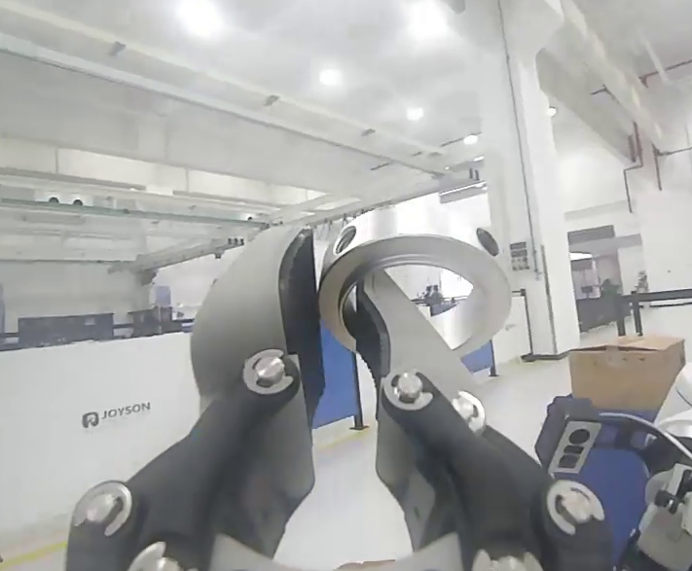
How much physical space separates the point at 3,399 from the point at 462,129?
6.047 meters

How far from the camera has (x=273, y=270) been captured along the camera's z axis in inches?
4.41

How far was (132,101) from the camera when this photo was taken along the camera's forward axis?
15.668 feet

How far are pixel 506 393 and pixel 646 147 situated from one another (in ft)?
14.461

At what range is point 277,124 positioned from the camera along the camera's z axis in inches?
211.71

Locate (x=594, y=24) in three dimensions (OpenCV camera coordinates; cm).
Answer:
(325.4, -341.4, 587.2)

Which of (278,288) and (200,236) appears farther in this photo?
(200,236)

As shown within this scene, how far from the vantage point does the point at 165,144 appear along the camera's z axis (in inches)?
207.22

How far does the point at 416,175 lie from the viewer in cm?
699.5

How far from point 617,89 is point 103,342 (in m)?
6.883

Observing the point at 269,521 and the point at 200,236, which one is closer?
the point at 269,521

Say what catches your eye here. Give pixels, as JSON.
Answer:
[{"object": "ring", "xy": [485, 286]}]

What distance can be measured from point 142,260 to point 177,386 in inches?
128.40

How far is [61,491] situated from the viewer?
107.48 inches

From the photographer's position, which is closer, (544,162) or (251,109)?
(251,109)

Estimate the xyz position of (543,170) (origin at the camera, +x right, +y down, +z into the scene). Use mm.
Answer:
(2531, -1469, 5898)

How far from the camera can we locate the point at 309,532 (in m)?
2.496

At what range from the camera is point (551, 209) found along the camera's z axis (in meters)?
5.947
